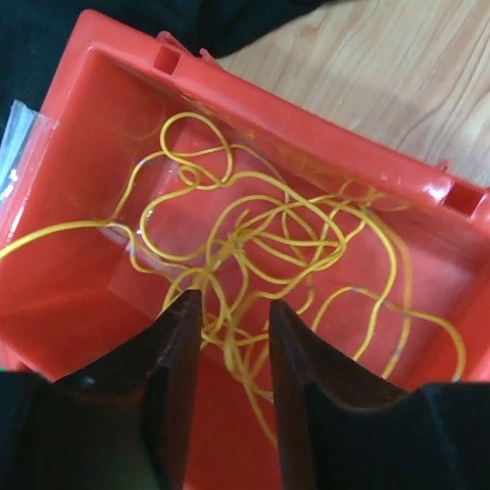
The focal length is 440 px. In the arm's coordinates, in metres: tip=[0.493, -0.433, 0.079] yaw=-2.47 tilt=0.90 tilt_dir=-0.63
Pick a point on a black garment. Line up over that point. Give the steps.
Black garment: pixel (1, 36)
Going straight down, the gripper lands at: (275, 288)
Error right in the image: about -0.072 m
Error up in the image: about 0.088 m
Image right, in the arm's axes = (cos(yaw), sin(yaw)) = (cos(-2.47), sin(-2.47)) = (-0.783, -0.622)
Image up, in the arm's axes = (-sin(yaw), cos(yaw)) = (0.622, -0.783)
Move = error right * image right + error up * image up = -0.072 * (-0.783, -0.622) + 0.088 * (0.622, -0.783) = (0.111, -0.024) m
New position = tip + move = (0.493, -0.433) + (0.111, -0.024) = (0.604, -0.457) m
Distance to move = sqrt(0.111^2 + (-0.024)^2) = 0.114 m
Already lined up (within 0.02 m)? 0.114 >= 0.02, so no
